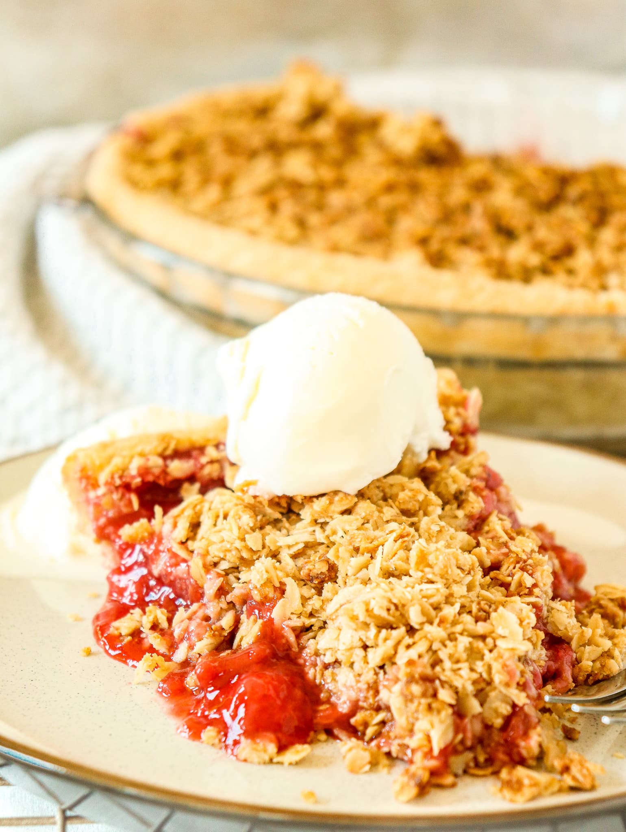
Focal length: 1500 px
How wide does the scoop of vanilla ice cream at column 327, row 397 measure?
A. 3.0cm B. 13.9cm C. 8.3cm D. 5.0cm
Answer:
D.
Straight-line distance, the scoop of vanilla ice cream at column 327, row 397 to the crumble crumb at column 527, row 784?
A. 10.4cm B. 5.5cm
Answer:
A.
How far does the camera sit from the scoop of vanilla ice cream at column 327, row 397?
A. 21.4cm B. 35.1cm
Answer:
B.
